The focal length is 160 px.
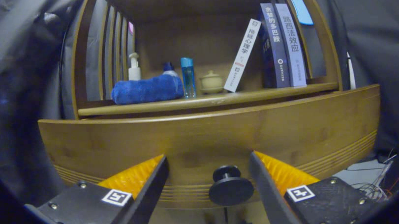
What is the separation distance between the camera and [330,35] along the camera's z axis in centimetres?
21.8

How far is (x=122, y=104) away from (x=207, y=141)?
0.261 m

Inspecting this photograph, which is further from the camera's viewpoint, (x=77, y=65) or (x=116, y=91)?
(x=116, y=91)

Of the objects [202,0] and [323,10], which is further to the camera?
[323,10]

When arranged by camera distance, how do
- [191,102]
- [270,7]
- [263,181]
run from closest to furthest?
[263,181] < [191,102] < [270,7]

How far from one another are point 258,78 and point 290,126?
47.9 centimetres

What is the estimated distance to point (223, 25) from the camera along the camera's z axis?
55.8 centimetres

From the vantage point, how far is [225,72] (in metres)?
0.591

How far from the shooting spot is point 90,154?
0.162 meters

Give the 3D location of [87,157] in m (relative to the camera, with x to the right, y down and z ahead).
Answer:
(-0.143, 0.072, 0.163)

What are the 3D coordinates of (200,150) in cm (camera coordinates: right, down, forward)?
(0.1, 4.5, 15.7)

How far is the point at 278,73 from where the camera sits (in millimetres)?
349

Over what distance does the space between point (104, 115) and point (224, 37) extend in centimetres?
53.8

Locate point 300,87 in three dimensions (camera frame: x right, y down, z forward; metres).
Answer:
(0.185, -0.047, 0.254)

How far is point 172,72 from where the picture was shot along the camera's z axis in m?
0.539

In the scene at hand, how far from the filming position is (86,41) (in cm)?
26.3

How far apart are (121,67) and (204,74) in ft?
0.995

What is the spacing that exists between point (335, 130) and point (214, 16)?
63.7 centimetres

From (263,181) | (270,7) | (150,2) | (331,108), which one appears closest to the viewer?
(263,181)

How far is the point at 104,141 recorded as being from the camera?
158 mm

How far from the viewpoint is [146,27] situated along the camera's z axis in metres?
0.562

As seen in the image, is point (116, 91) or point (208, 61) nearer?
point (116, 91)

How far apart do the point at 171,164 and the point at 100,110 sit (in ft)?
0.625
